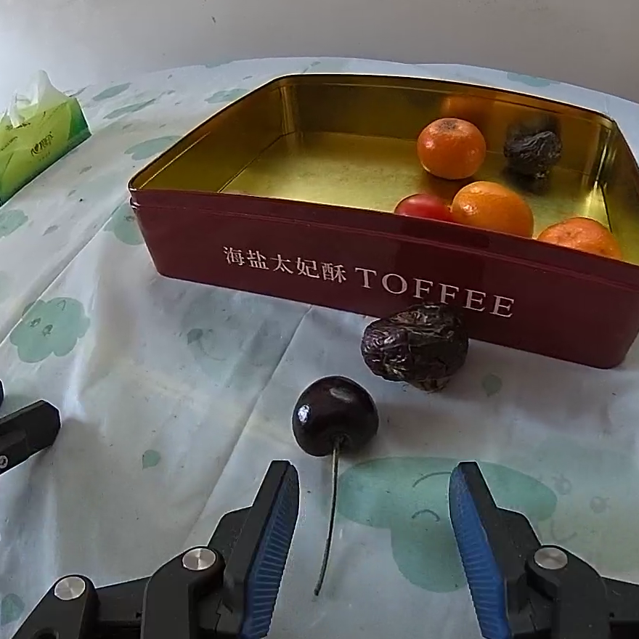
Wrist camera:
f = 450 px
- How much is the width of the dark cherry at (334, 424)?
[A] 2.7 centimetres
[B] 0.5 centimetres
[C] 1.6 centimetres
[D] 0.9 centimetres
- A
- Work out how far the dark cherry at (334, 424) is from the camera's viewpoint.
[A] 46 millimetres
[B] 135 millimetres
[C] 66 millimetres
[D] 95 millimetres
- B
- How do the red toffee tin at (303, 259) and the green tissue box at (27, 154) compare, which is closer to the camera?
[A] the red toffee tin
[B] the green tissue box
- A
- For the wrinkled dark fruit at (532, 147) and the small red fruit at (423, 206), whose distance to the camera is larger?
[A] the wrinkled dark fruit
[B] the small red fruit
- A
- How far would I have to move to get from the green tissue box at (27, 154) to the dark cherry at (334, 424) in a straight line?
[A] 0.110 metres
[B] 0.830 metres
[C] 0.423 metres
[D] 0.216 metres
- C
